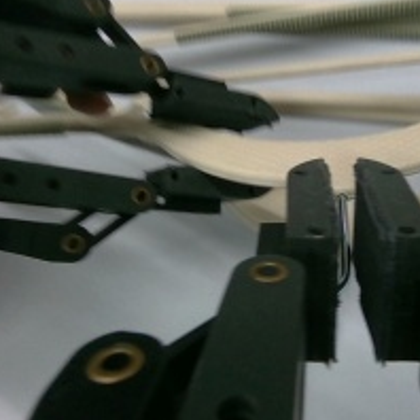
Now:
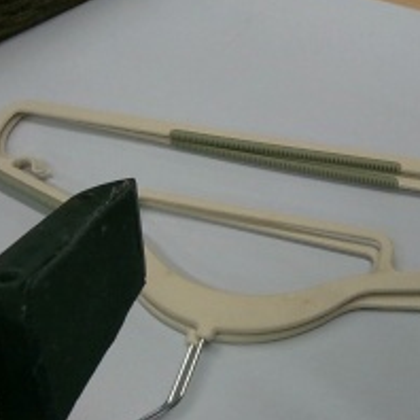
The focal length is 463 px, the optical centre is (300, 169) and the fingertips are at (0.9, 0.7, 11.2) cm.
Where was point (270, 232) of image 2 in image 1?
[382, 119]
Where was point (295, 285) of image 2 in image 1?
out of view
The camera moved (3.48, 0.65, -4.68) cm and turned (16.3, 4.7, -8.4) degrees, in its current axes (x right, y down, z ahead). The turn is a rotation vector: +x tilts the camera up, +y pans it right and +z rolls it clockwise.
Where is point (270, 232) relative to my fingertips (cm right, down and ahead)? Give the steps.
In image 1: (382, 119)
Lens distortion: small
Without the rotation = (382, 119) rotated by (-16.3, -4.7, 8.4) degrees = (341, 261)
Parallax in x = 341 - 270 = 71 px
Pixels from centre = 341 - 300 = 41 px
Depth = (focal length × move right - pixels from centre × move ahead) / parallax = (463 × 3.48 - 41 × (-4.68)) / 71 = (1611.24 - (-191.88)) / 71 = 1803.12 / 71 = 25.4 cm
Right of the camera = (x - centre x) × depth / focal length = (270 - 300) × 25.4 / 463 = -1.6 cm
Down from the camera = (y - centre y) × depth / focal length = (232 - 169) × 25.4 / 463 = 3.5 cm
From the fingertips = (right, down, depth) - fingertips = (-1.6, 3.5, 25.4) - (0.9, 0.7, 11.2) = (-2.5, 2.8, 14.2) cm
Would the fingertips close on that exact spot? no
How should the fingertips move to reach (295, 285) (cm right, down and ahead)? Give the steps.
In image 1: out of view, so can't triangulate
Depth ≈ 22.9 cm
Right of the camera = (x - centre x) × depth / focal length = (295 - 300) × 22.9 / 463 = -0.2 cm
Down from the camera = (y - centre y) × depth / focal length = (285 - 169) × 22.9 / 463 = 5.7 cm
From the fingertips = (right, down, depth) - fingertips = (-0.2, 5.7, 22.9) - (0.9, 0.7, 11.2) = (-1.1, 5.0, 11.7) cm
Would the fingertips close on that exact spot? no
